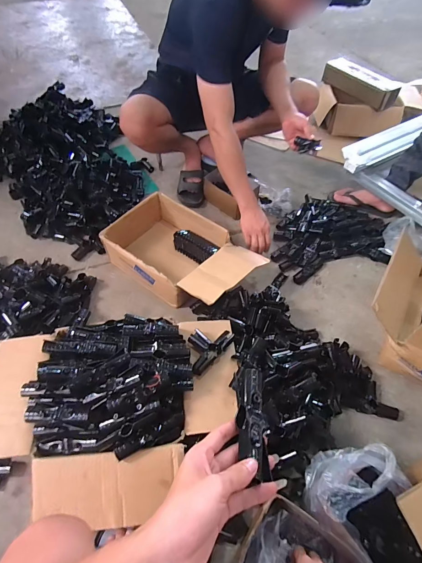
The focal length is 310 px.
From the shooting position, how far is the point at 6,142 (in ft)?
4.602

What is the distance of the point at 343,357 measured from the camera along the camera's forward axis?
0.818 meters

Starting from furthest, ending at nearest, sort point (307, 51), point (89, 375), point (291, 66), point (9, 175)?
point (307, 51)
point (291, 66)
point (9, 175)
point (89, 375)

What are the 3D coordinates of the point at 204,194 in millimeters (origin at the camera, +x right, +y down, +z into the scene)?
(-26, -347, 1232)

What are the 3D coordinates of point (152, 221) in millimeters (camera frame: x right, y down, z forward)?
(-216, -219, 1125)

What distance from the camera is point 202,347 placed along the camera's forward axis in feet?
2.388

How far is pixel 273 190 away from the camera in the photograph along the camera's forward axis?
128.6cm

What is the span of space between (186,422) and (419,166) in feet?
3.660

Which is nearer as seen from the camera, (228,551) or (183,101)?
(228,551)

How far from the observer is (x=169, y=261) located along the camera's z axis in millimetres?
1060

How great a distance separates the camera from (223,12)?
0.828 meters

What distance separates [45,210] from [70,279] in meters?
0.318

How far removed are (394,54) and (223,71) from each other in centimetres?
193.6

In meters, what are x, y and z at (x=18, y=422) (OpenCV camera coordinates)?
(-0.407, 0.299, 0.636)

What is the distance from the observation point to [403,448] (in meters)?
0.745

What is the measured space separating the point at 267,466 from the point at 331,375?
52.5 centimetres

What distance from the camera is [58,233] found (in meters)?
1.092

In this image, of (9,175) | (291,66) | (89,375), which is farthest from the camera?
(291,66)

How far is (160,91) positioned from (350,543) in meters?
1.320

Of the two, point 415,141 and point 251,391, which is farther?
point 415,141

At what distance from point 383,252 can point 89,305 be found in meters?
0.993

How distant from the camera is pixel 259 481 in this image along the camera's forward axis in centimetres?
34.7

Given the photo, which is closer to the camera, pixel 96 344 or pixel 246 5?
pixel 96 344
